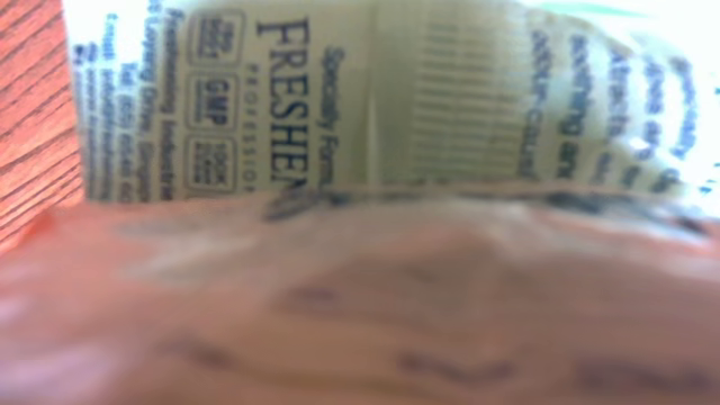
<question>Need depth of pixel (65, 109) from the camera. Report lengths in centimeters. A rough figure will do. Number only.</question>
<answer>17</answer>
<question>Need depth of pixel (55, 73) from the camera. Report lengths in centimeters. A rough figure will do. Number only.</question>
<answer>17</answer>
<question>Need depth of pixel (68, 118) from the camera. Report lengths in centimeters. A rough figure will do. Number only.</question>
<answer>17</answer>
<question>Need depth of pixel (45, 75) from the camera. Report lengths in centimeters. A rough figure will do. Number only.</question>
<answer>17</answer>
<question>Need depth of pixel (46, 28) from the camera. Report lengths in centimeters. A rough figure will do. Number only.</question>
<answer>16</answer>
